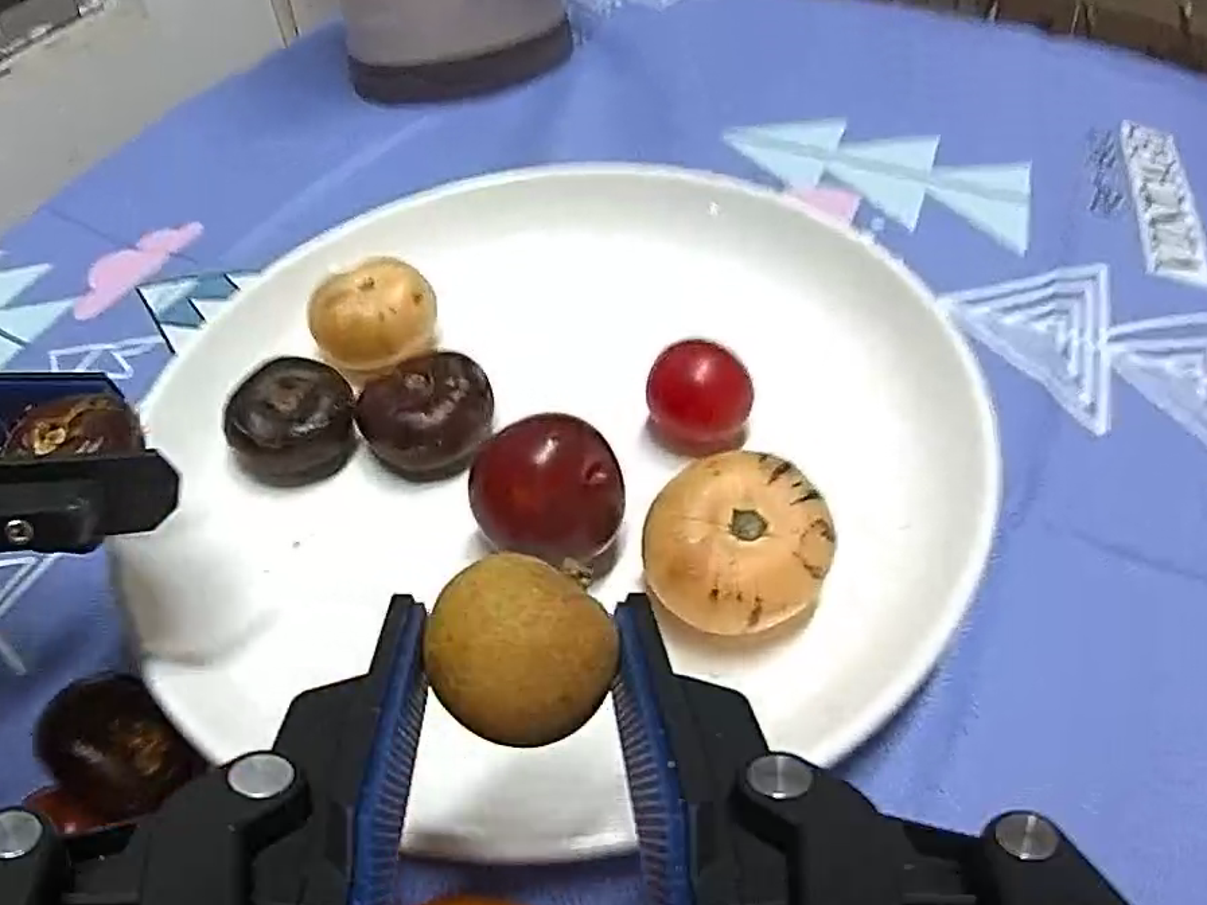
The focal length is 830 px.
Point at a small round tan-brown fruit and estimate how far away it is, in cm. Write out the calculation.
Location: (516, 646)
Endpoints: (439, 596), (596, 708)
Apparent size = sqrt((596 - 439)^2 + (708 - 596)^2) = 193 px
Real size ≈ 2.6 cm
Depth = focal length * real size / apparent size = 830 * 2.6 / 193 = 11.2 cm
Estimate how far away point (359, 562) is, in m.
0.23
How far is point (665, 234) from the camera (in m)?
0.30
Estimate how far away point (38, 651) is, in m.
0.23
